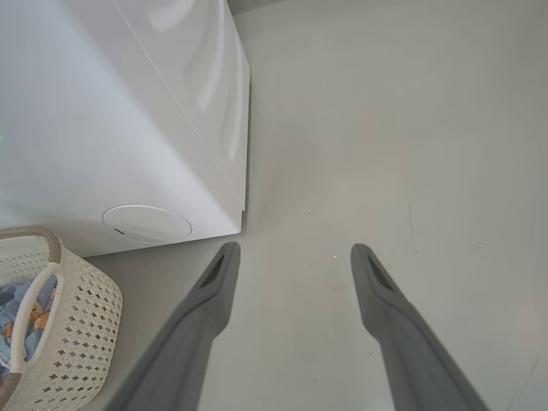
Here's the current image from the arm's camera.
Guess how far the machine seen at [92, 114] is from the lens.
The machine seen at [92, 114] sits about 21.7 cm away.

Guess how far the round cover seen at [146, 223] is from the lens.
The round cover seen at [146, 223] sits about 36.2 cm away.

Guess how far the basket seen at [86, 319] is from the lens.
The basket seen at [86, 319] sits about 33.2 cm away.

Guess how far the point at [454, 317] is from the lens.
The point at [454, 317] sits about 29.0 cm away.

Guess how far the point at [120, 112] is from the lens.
The point at [120, 112] sits about 21.7 cm away.

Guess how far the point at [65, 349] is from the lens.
The point at [65, 349] sits about 29.9 cm away.

